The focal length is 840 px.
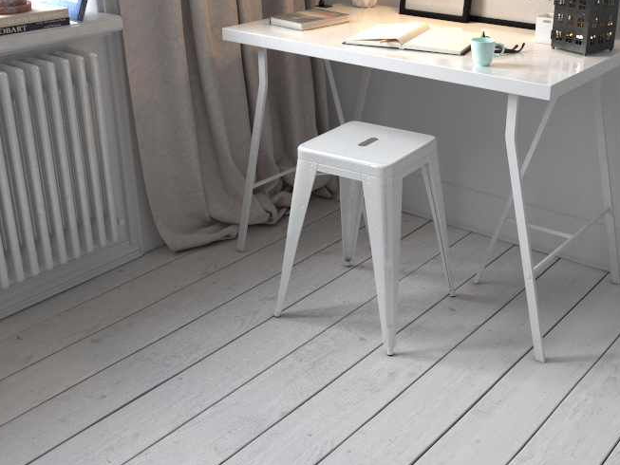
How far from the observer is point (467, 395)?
2.15 m

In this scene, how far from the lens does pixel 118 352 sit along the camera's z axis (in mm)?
2377

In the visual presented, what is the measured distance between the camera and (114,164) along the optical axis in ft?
9.11

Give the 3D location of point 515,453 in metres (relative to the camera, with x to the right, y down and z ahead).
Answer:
(0.48, 0.51, 1.94)

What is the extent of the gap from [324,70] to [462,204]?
72cm

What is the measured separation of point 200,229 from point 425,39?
1.08 metres

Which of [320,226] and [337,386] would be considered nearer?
[337,386]

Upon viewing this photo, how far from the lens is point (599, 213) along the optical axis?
2.55 m

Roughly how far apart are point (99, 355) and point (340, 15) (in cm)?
125

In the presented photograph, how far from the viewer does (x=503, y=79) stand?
2.02 meters

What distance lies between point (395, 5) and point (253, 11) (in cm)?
51

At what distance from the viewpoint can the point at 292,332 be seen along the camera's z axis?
8.03ft

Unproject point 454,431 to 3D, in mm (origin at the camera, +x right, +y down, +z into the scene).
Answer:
(347, 478, 2020)

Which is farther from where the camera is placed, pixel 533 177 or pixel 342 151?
pixel 533 177

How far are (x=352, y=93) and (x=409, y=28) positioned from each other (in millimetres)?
802

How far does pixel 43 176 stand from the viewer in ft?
8.11

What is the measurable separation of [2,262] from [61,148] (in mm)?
354

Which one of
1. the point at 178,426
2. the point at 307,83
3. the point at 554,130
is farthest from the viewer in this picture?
the point at 307,83

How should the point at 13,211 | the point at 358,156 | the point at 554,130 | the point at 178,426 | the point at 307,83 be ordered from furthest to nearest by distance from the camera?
the point at 307,83
the point at 554,130
the point at 13,211
the point at 358,156
the point at 178,426

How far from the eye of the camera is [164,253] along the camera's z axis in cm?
294

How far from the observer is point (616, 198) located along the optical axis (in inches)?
104

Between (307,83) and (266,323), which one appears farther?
(307,83)

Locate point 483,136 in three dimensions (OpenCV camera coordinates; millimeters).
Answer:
(606, -336, 2893)
